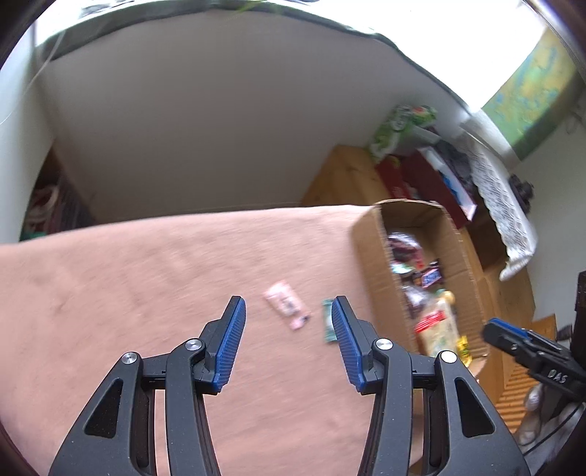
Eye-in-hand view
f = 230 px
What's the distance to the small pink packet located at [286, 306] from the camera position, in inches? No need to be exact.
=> Roughly 9 in.
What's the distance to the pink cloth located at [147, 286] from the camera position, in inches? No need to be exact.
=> Roughly 7 in.
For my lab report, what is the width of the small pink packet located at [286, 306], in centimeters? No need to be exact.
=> roughly 3 cm
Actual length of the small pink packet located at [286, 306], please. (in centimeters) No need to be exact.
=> I'd put the small pink packet located at [286, 306] at 5 cm.
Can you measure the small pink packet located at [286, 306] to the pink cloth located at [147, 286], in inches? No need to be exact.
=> Close to 6 in.
